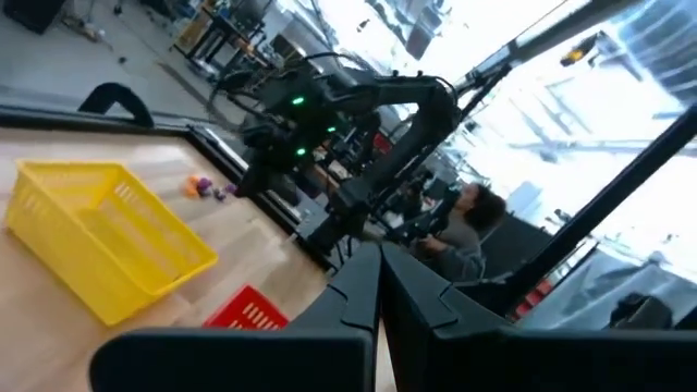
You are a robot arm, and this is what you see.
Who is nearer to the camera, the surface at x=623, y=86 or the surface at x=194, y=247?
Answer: the surface at x=194, y=247
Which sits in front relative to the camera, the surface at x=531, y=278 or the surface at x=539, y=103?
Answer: the surface at x=531, y=278
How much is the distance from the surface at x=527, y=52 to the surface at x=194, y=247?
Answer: 9.4 ft
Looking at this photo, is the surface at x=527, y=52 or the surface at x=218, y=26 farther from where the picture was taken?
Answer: the surface at x=218, y=26
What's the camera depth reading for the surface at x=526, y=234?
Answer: 12.8 ft
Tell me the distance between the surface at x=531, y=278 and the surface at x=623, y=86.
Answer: 10.9 ft
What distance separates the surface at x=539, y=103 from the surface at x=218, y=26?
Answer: 15.7 ft
